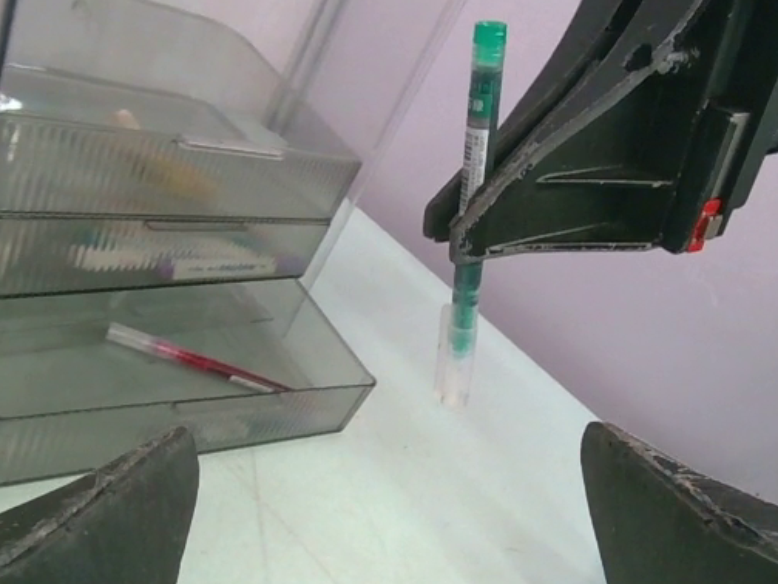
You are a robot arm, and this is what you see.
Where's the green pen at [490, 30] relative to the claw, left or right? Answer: Right.
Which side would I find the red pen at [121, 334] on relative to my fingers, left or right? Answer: Left.
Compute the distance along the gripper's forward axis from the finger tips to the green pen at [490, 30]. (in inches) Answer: 4.3 in.
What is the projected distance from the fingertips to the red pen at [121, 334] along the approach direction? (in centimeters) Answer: 20.0 cm.
